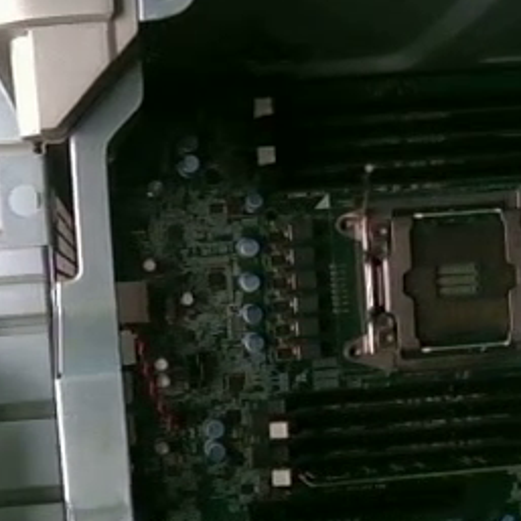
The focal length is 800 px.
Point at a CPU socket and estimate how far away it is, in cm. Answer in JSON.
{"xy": [455, 270], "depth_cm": 34.8}
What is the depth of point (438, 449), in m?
0.350
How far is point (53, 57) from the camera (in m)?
0.202
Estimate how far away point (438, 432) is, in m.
0.350
